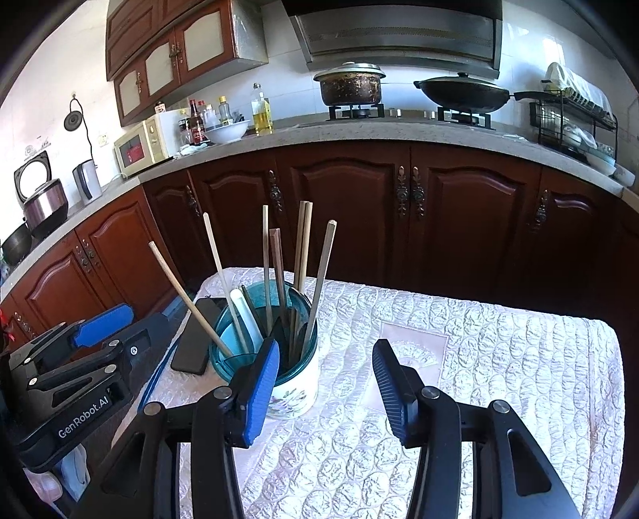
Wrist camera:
<question>how far away is the black phone seen at column 195, row 335 from the camera in this shot
[a] 22.2 centimeters [b] 39.7 centimeters [c] 12.4 centimeters</question>
<answer>[b] 39.7 centimeters</answer>
<question>Depth order question: does point column 340, row 321 come after point column 377, row 169 going away from the camera?
[a] No [b] Yes</question>
<answer>[a] No</answer>
<question>So how far is the black phone seen at column 195, row 335 from point column 294, row 138?
[a] 30.2 centimeters [b] 105.3 centimeters [c] 56.4 centimeters [d] 196.6 centimeters</question>
<answer>[c] 56.4 centimeters</answer>
<question>How far off is point column 241, row 106 from whoever took this picture?
[a] 348.4 centimeters [b] 655.8 centimeters [c] 185.2 centimeters [d] 98.4 centimeters</question>
<answer>[d] 98.4 centimeters</answer>
<question>Give the 3D distance separating point column 281, row 394 and point column 377, row 169.
[a] 37.3 centimeters [b] 60.9 centimeters</question>
<answer>[b] 60.9 centimeters</answer>
<question>Let me know how far beyond point column 389, row 432 point column 294, row 138 sits along the viewing direction.
[a] 35.3 centimeters [b] 71.3 centimeters</question>
<answer>[a] 35.3 centimeters</answer>
<question>What depth does the camera see point column 456, row 407 at?
[a] 1.9 centimeters [b] 3.6 centimeters [c] 6.8 centimeters [d] 12.9 centimeters</question>
<answer>[c] 6.8 centimeters</answer>
<question>Depth reading at point column 281, row 394?
[a] 32.0 centimeters [b] 66.3 centimeters [c] 22.2 centimeters [d] 46.0 centimeters</question>
<answer>[c] 22.2 centimeters</answer>
